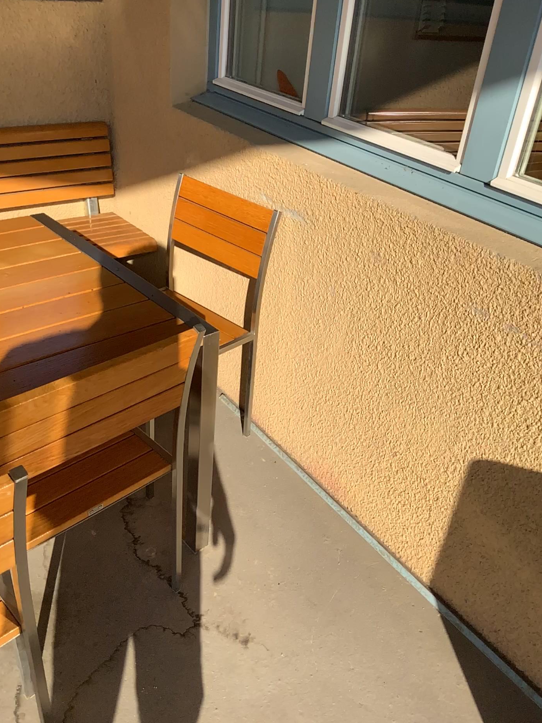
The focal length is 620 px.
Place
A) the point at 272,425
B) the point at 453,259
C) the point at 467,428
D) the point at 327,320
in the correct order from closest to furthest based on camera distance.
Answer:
1. the point at 453,259
2. the point at 467,428
3. the point at 327,320
4. the point at 272,425

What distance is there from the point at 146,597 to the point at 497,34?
1.63 m

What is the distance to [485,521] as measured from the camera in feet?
5.12

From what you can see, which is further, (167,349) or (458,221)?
(458,221)

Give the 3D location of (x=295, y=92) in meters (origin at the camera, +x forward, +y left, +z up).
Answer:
(2.64, -0.10, 1.14)

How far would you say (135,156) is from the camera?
2.59 meters

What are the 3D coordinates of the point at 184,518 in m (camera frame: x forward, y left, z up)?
(1.76, 0.24, -0.44)

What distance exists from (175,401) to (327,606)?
30.0 inches

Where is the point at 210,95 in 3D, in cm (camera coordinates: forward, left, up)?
(222, 22, 95)

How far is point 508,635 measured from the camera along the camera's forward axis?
1596 millimetres

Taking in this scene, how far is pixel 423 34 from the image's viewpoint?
9.79ft

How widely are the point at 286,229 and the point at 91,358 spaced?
0.84 meters

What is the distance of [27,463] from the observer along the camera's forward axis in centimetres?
111

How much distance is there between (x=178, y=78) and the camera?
2.27 metres

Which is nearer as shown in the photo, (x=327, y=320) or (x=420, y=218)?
(x=420, y=218)

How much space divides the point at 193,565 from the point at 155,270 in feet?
4.44

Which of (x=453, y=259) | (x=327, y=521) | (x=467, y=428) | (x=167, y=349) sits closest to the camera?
(x=167, y=349)

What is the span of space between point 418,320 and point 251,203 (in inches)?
27.3

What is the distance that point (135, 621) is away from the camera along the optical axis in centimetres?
163

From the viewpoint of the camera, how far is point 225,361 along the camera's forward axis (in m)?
2.46

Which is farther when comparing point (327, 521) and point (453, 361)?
point (327, 521)

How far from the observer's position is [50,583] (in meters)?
1.66

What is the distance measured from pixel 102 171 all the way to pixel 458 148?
175 cm
